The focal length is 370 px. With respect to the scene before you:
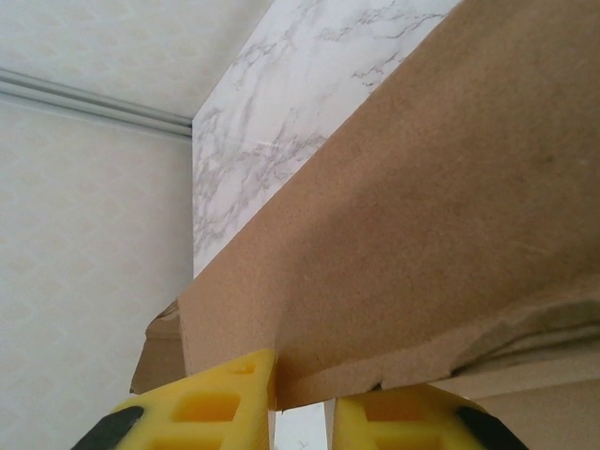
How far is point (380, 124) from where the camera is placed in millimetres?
69

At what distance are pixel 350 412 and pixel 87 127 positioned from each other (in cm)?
70.5

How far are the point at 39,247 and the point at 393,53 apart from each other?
54.1 centimetres

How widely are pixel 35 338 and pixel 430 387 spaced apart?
1.926 ft

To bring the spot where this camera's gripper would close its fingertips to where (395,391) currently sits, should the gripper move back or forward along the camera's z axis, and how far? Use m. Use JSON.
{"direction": "back", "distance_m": 0.023}

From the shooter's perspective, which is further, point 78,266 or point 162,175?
point 162,175

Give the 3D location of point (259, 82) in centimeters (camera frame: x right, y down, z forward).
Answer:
(-5.1, -18.2, 45.9)

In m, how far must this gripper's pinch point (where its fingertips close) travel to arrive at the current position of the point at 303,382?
0.013

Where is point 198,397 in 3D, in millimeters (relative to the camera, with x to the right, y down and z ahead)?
(-19, 32, 70)

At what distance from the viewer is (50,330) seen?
1.671 ft

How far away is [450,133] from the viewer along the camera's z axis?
5.8 centimetres

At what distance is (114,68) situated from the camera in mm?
572

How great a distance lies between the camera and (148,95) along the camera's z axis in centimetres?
64.2

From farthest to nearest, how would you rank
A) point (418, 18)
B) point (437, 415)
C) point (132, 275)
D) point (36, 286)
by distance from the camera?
1. point (132, 275)
2. point (36, 286)
3. point (418, 18)
4. point (437, 415)

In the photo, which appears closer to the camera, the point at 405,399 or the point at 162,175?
the point at 405,399

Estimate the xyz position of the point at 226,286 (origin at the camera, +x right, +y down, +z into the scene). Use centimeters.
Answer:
(-2.2, 1.8, 11.2)

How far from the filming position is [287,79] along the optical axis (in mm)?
403

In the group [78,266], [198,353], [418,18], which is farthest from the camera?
[78,266]

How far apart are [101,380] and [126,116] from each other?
43.7cm

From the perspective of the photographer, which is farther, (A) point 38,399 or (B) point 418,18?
(A) point 38,399

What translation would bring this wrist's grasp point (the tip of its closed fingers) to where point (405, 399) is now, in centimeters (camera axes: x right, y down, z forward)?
(1.9, -0.4, -2.5)

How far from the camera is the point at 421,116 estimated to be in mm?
63

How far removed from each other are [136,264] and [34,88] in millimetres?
318

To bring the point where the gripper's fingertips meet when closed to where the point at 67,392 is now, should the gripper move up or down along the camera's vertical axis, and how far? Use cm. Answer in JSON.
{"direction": "down", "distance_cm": 18.9}

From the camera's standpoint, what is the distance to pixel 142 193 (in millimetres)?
648

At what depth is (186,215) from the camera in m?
0.680

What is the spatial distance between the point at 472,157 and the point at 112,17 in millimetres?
573
